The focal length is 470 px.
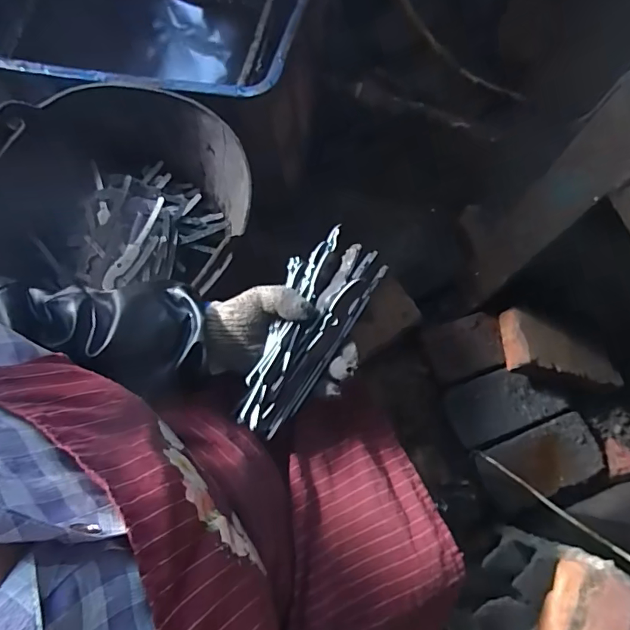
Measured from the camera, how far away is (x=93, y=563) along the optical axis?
7.99 inches

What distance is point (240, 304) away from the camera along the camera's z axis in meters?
0.444

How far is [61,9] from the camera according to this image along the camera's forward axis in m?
0.839

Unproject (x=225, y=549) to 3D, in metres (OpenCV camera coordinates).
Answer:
(-0.054, 0.142, 0.280)

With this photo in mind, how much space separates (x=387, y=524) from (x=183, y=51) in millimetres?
908

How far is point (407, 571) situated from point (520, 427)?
54.6 cm

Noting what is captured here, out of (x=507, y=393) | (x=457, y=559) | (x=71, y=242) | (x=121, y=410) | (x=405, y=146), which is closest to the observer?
(x=121, y=410)

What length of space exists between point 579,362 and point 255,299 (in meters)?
0.665

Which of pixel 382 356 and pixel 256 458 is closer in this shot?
pixel 256 458

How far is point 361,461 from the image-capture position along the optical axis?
45.7 centimetres

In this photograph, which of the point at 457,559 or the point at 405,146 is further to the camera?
the point at 405,146

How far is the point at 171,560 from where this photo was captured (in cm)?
23.6

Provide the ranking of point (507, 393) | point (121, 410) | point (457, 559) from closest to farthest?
point (121, 410), point (457, 559), point (507, 393)

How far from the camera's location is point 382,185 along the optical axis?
104.4cm

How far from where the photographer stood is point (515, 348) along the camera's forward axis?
83.9 centimetres

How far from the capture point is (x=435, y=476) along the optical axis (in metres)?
0.869

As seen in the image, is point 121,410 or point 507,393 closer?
point 121,410

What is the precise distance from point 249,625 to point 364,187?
0.926 metres

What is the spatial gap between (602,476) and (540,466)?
0.389 ft

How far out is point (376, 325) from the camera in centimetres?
92.0

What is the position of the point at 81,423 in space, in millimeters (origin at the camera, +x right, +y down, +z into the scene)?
(-135, 63, 269)

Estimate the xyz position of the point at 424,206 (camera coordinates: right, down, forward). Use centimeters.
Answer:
(24.8, -24.3, 105.3)

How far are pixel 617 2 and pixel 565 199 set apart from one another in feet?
2.545
